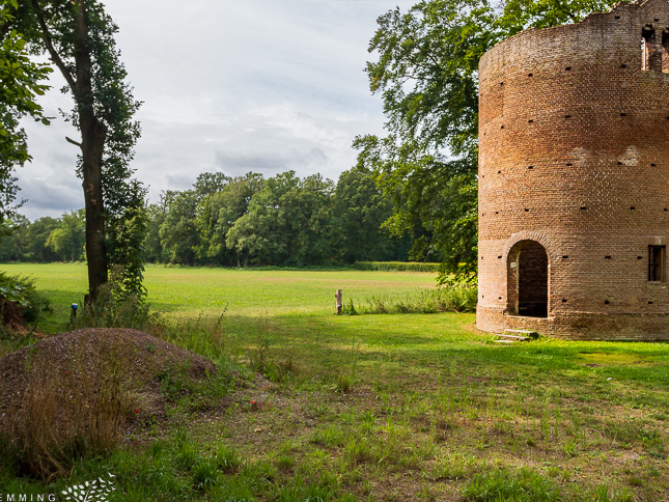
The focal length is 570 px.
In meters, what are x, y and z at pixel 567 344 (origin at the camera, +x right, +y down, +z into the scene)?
(6.17, 2.48, 14.63)

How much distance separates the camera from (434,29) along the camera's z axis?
23.4 meters

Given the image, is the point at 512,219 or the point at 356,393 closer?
the point at 356,393

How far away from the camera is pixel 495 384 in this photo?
1019 cm

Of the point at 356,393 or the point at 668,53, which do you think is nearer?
the point at 356,393

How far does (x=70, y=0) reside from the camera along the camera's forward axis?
62.5 feet

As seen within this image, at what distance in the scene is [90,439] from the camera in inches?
249

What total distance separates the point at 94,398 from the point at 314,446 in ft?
8.31

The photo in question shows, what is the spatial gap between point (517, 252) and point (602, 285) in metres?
2.72

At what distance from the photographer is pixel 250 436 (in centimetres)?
725

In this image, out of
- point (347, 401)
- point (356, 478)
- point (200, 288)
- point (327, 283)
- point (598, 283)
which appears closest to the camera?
point (356, 478)

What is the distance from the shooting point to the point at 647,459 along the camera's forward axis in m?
6.24

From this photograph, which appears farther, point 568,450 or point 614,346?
point 614,346

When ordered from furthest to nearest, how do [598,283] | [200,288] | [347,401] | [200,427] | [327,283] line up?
[327,283] → [200,288] → [598,283] → [347,401] → [200,427]

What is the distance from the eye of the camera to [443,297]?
25.5 metres

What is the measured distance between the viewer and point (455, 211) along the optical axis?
2423cm

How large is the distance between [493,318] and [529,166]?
189 inches

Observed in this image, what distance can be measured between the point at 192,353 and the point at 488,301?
10434 mm

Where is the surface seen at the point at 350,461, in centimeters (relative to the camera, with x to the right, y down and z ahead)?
(19, 222, 624)

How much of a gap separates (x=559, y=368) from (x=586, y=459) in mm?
5609

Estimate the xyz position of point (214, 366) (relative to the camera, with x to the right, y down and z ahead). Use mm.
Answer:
(-1922, 1875, 9804)

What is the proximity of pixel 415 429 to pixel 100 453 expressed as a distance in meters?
3.64

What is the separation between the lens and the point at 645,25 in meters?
15.1
